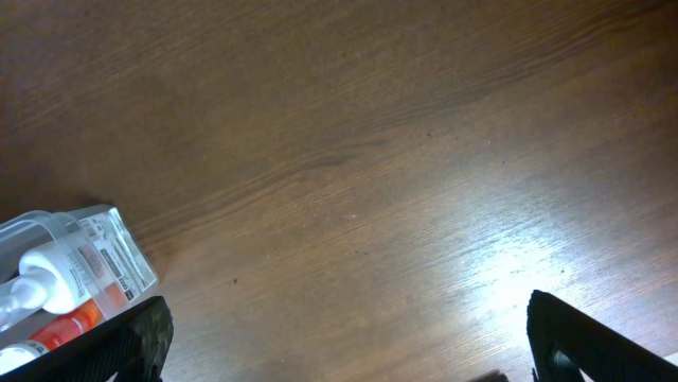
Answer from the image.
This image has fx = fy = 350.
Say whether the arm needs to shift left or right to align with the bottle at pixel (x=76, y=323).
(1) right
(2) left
2
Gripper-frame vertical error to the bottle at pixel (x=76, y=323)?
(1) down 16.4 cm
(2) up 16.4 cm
1
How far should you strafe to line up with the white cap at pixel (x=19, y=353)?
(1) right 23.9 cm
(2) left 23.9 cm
2
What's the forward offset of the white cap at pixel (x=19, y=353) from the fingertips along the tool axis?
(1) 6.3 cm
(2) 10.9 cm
2
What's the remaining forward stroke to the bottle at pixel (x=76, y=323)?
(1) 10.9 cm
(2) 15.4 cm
2
